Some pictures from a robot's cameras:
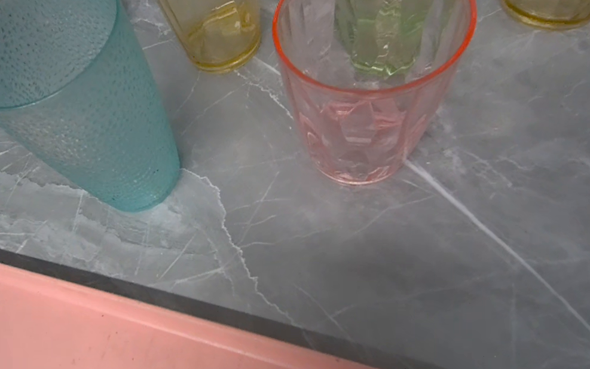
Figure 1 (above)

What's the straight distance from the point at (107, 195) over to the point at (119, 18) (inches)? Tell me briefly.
approx 3.9 inches
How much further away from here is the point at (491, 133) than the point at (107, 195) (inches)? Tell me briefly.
It's 1.4 inches deeper.
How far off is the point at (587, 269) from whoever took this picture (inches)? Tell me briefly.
8.7 inches from the camera.
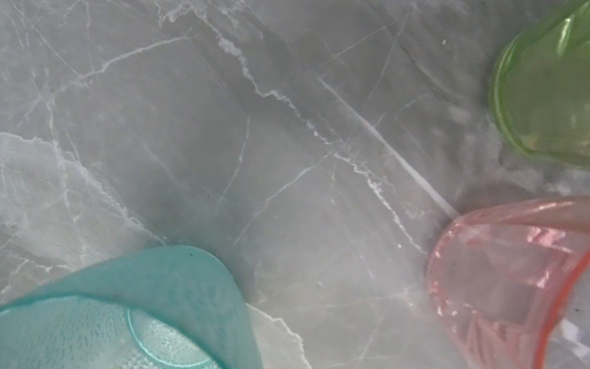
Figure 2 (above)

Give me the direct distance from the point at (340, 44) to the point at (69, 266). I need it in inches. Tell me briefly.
Looks like 6.3 inches.
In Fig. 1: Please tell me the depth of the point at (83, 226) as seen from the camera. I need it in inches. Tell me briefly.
Maybe 9.9 inches.
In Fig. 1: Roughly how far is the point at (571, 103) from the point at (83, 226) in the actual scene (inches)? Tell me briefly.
My estimate is 12.0 inches.
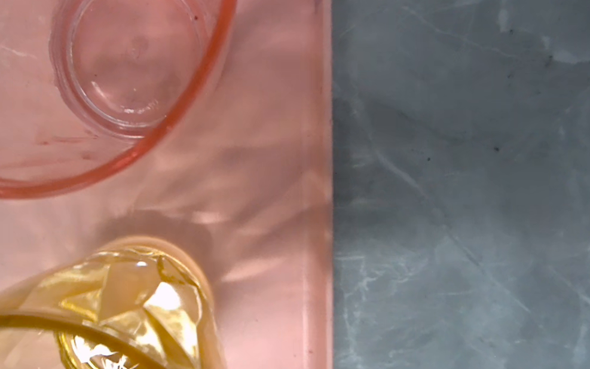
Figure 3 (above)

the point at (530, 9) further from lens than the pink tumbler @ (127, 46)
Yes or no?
yes
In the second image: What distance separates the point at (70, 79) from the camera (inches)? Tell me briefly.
The depth is 7.0 inches.
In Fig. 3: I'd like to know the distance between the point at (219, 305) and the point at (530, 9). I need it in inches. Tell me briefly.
Just about 6.4 inches.
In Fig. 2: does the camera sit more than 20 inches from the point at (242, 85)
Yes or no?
no
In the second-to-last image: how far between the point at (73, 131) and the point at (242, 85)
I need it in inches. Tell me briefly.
Just about 3.2 inches.
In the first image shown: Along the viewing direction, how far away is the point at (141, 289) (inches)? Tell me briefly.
I'd estimate 9.0 inches.
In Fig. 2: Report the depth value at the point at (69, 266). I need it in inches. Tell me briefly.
7.1 inches or so.
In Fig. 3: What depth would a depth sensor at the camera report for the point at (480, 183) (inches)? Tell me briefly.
Depth: 7.0 inches.
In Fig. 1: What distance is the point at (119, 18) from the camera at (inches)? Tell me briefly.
The camera is 6.6 inches from the point at (119, 18).
